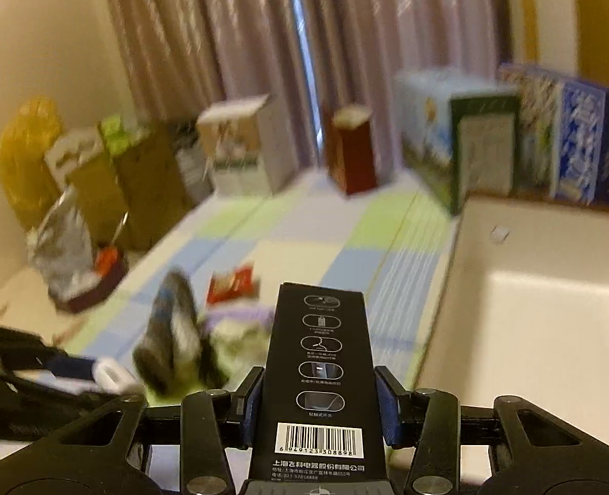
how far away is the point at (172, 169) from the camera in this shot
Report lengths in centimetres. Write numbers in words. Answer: One hundred forty-eight centimetres
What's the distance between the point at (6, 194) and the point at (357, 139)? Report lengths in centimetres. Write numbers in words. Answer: One hundred forty-nine centimetres
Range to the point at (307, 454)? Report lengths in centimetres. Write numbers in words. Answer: Nine centimetres
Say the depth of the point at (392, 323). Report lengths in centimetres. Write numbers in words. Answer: Forty-two centimetres
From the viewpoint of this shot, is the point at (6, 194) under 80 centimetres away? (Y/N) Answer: N
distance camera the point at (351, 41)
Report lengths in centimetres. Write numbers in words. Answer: One hundred thirty-three centimetres
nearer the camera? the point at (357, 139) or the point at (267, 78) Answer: The point at (357, 139)
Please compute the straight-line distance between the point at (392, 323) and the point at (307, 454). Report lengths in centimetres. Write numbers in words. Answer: Thirty-five centimetres
